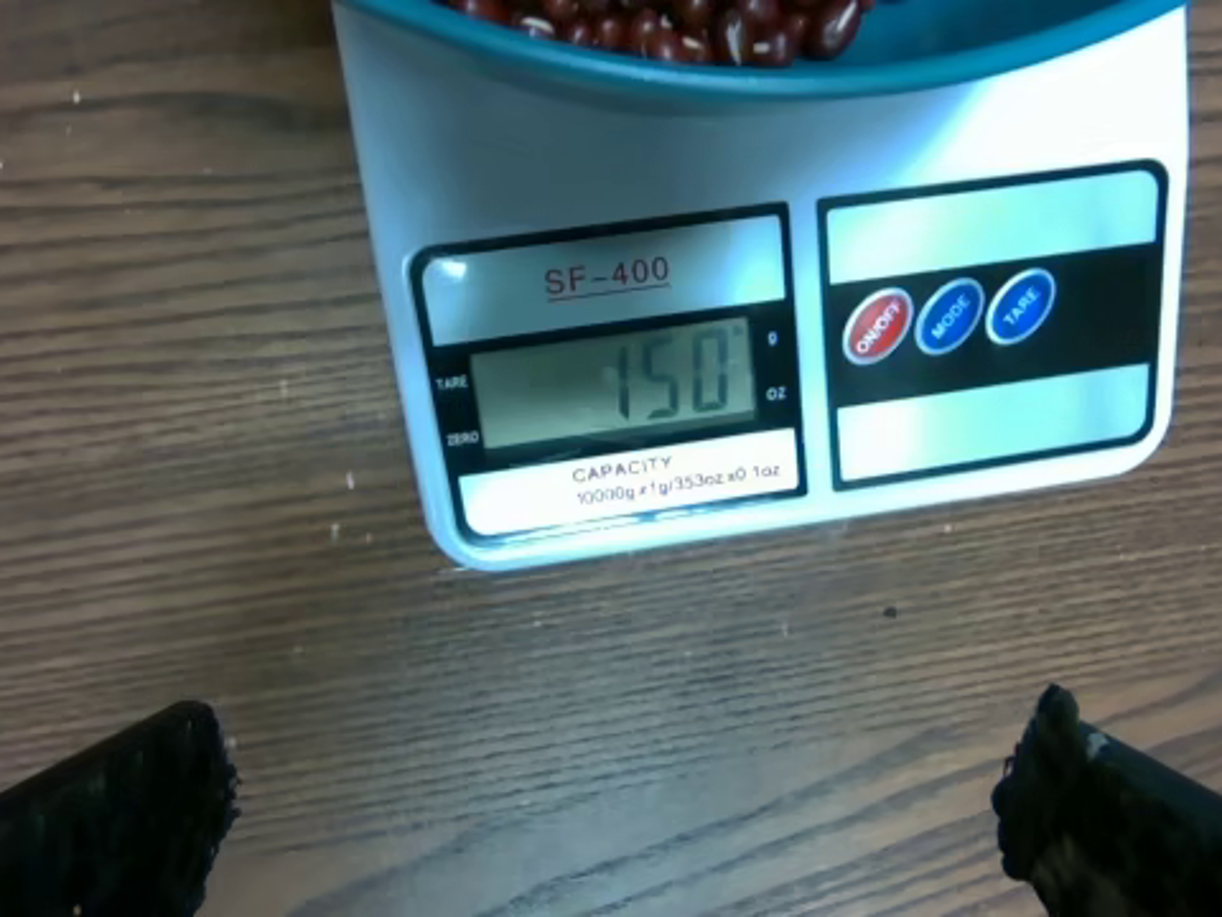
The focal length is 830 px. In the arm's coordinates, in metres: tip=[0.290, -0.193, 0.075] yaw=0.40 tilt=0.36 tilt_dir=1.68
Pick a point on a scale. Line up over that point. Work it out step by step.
Scale: pixel (805, 332)
Spot straight below the gripper: (590, 578)
Error right in the picture ≈ 0.039 m
Error up in the picture ≈ 0.052 m
Picture right, in the arm's axes = (cos(yaw), sin(yaw)) = (cos(0.40), sin(0.40)) = (0.921, 0.389)
Picture up, in the arm's axes = (-sin(yaw), cos(yaw)) = (-0.389, 0.921)
Move = error right · picture right + error up · picture up = 0.039 · (0.921, 0.389) + 0.052 · (-0.389, 0.921) = (0.016, 0.063) m
Goal = tip + move = (0.290, -0.193) + (0.016, 0.063) = (0.306, -0.130) m
Distance to move = √(0.016² + 0.063²) = 0.065 m
Lined up already (within 0.02 m)? 0.065 ≥ 0.02, so no
